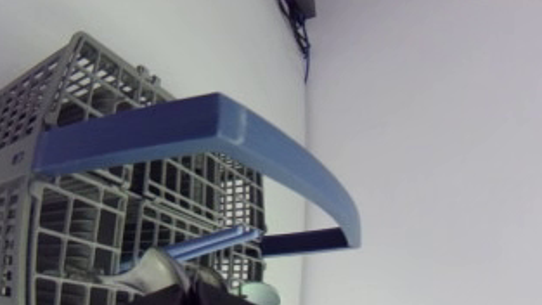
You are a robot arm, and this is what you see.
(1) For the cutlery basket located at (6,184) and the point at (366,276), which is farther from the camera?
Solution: point at (366,276)
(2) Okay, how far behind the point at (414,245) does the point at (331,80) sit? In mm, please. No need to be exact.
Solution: 266
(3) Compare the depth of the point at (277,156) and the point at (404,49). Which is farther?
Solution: point at (404,49)
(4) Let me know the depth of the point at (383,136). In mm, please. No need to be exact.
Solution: 838
